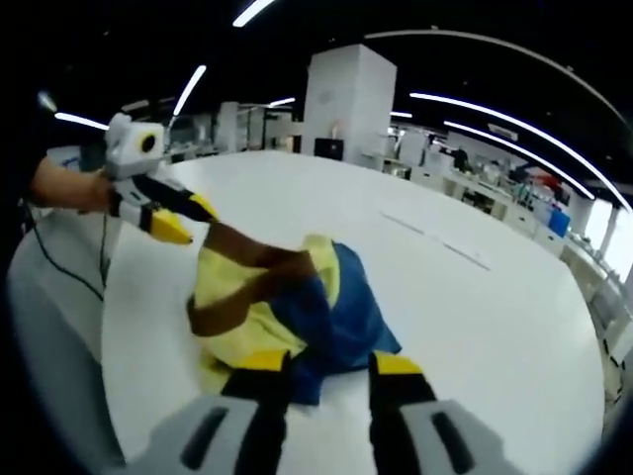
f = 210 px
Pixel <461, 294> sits 0.257 m from the camera.
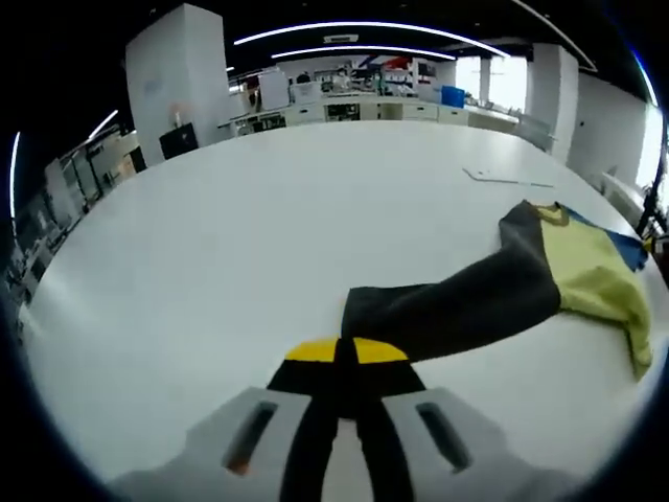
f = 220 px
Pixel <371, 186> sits 0.335 m from the camera.
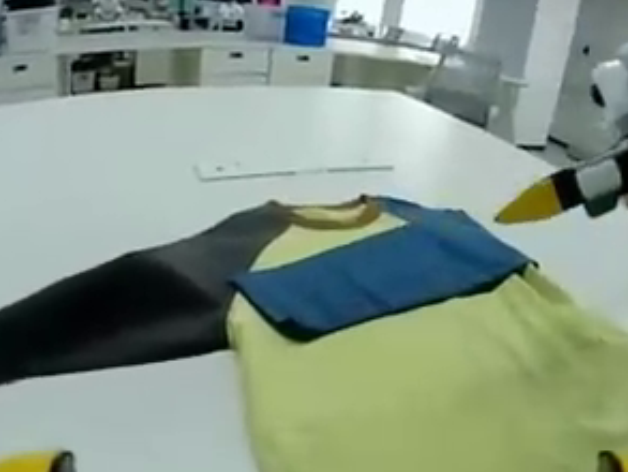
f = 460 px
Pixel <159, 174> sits 0.569 m from the camera.
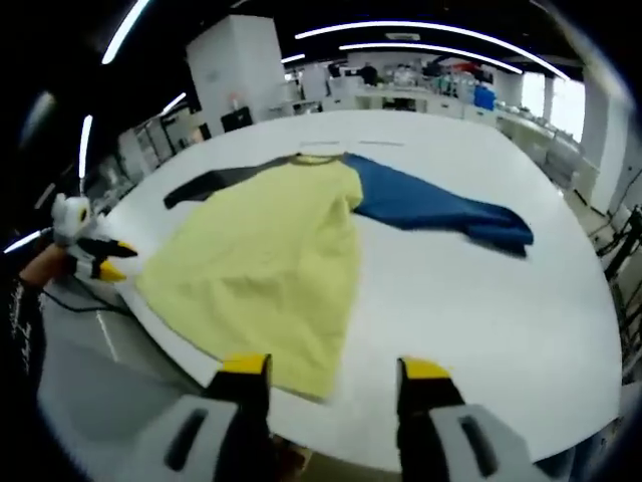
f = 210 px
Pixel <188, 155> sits 1.077 m from the camera.
